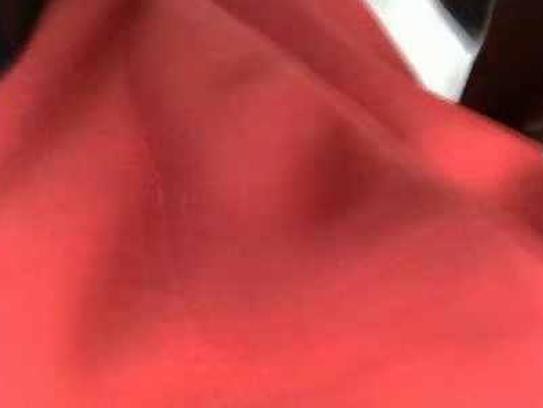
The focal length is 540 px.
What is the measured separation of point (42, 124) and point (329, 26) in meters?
0.059

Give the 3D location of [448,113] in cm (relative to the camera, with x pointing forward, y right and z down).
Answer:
(7.9, 2.6, -1.3)

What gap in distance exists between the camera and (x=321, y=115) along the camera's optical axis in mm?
70

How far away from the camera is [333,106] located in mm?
72

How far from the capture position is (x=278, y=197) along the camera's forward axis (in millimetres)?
68

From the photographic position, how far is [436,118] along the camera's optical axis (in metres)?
0.078

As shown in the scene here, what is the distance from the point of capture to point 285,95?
0.230 feet

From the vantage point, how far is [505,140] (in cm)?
7.5

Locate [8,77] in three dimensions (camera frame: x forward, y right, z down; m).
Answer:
(0.072, -0.035, -0.017)

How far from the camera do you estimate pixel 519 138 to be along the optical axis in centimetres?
7.6

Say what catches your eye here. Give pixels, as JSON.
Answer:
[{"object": "red pillow", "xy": [243, 286]}]

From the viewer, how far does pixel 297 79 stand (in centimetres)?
7.2
